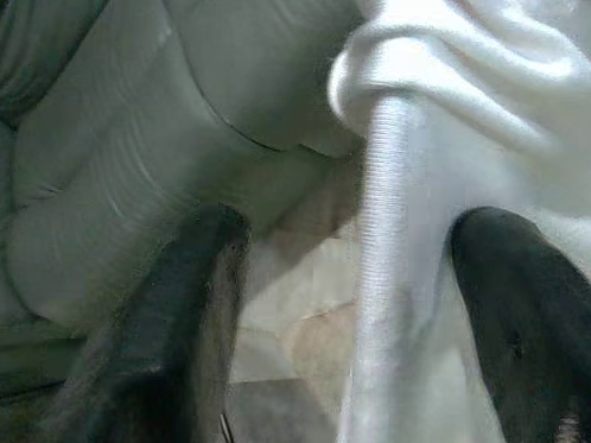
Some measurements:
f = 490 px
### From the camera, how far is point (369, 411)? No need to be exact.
0.08 m.

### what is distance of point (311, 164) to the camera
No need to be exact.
0.88 m.

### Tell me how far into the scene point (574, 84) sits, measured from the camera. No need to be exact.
0.10 m.

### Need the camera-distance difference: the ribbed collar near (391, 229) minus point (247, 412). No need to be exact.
-1.00 m.

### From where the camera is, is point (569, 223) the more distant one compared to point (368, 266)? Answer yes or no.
Yes.

